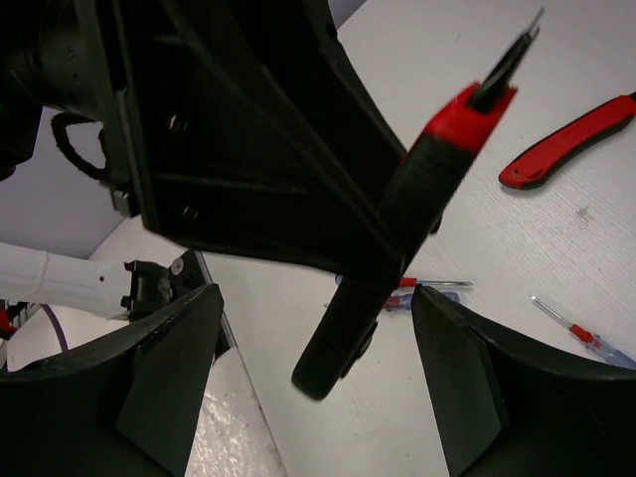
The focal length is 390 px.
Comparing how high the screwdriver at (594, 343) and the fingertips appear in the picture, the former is lower.
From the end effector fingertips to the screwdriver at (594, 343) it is 325 mm.
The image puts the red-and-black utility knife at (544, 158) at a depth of 403 mm.
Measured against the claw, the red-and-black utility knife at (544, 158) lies right.
